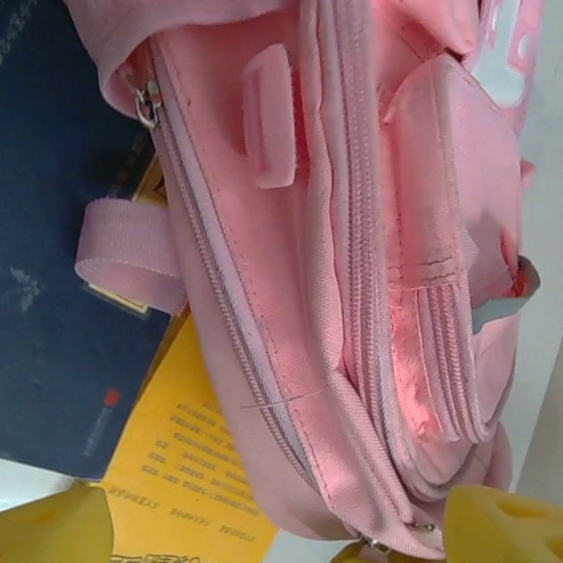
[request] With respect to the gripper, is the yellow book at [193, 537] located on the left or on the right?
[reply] left
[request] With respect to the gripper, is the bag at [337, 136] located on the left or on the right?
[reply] right
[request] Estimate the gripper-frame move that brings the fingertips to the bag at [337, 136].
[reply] right by 17 mm, up by 54 mm, forward by 86 mm
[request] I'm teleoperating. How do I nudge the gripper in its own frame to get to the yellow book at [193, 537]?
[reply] left by 46 mm, down by 169 mm, forward by 144 mm
